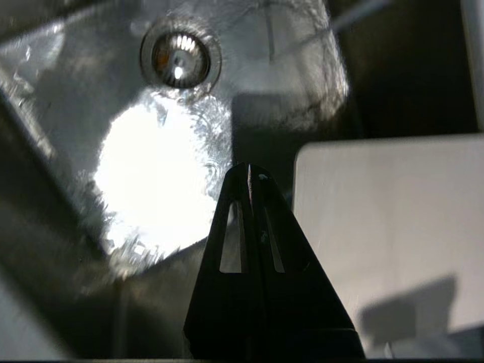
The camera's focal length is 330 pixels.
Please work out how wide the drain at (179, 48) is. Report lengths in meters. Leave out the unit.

0.110

